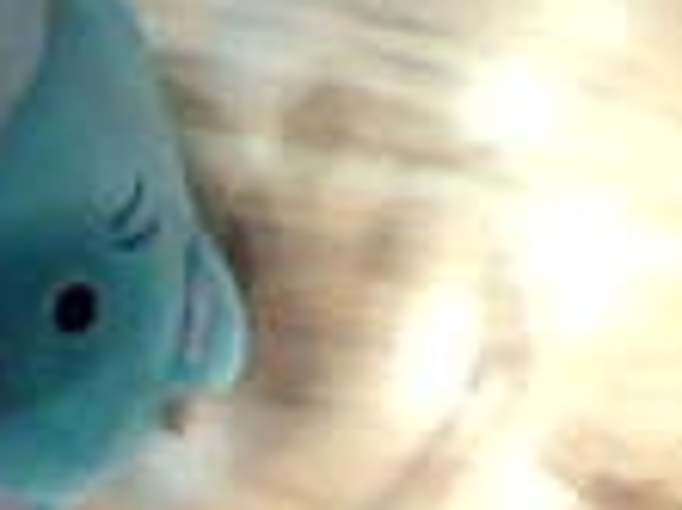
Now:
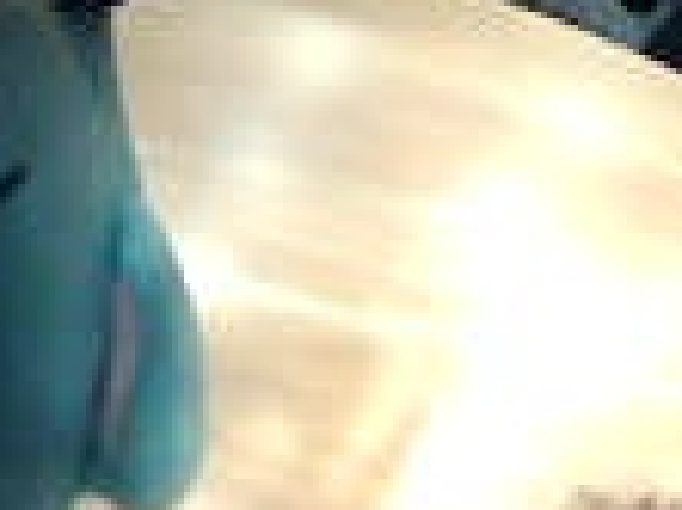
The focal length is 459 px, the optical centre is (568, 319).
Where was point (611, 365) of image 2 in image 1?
[674, 244]
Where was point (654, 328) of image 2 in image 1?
out of view
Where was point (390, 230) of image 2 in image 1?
out of view
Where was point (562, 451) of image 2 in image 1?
[570, 414]
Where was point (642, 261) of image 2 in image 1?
out of view
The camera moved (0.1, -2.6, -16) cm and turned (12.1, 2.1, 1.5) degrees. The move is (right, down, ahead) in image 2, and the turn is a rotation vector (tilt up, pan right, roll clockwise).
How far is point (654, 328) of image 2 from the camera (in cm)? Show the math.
Same point in image 1: out of view, so can't triangulate
Estimated depth ≈ 33.3 cm
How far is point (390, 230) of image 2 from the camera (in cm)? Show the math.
Same point in image 1: out of view, so can't triangulate
Estimated depth ≈ 27.9 cm
